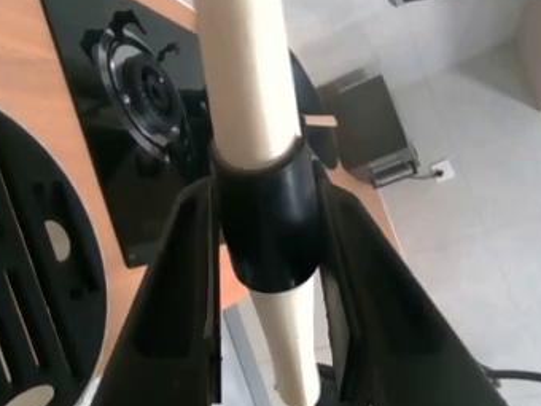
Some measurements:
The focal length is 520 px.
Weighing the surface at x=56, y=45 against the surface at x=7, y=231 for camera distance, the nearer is the surface at x=7, y=231.
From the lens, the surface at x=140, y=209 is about 24 in away.
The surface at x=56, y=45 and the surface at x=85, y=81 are 2 in apart.
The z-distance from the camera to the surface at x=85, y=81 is 23 in.
